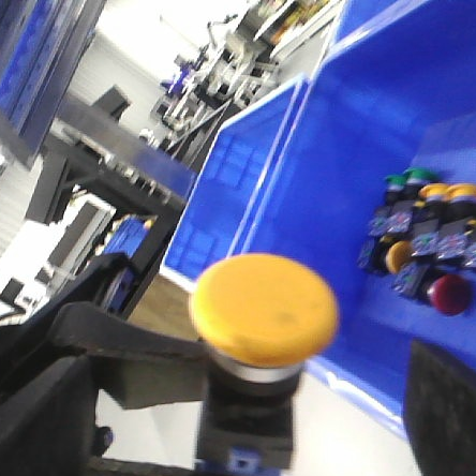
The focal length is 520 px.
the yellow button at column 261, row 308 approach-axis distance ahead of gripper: 1.4 cm
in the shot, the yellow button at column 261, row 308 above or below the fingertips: above
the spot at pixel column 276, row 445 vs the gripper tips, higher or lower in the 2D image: lower
